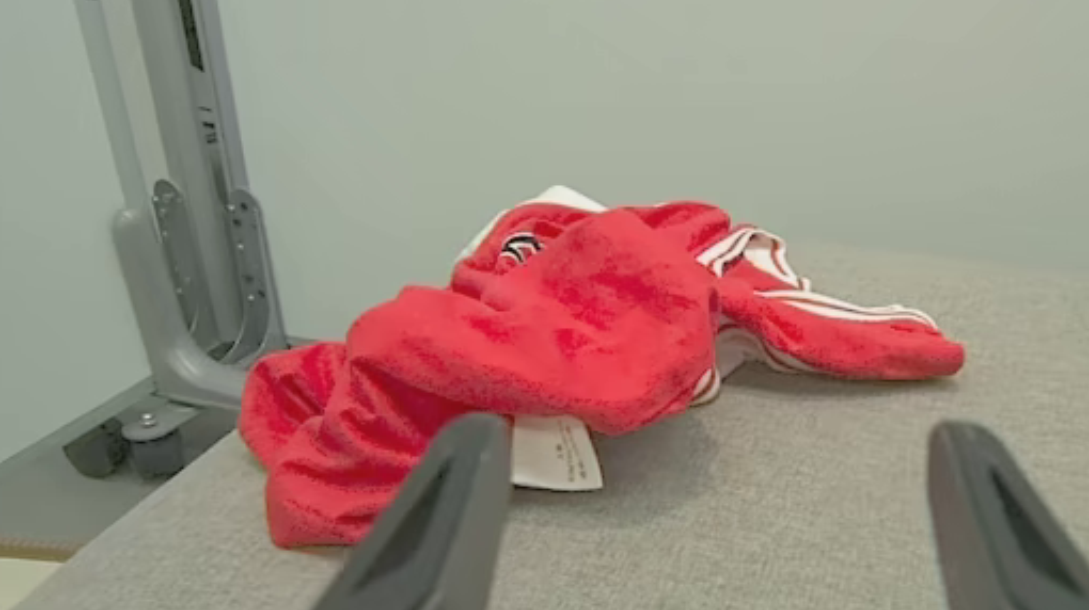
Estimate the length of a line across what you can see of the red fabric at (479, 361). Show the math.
Real size ≈ 24.8 cm
Opposite edges: (240, 429), (795, 273)
Size in pixels = sqrt((795 - 240)^2 + (429 - 273)^2) = 577 px
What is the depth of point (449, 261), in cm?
102.2
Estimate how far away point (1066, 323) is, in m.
0.467
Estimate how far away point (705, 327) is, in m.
0.336
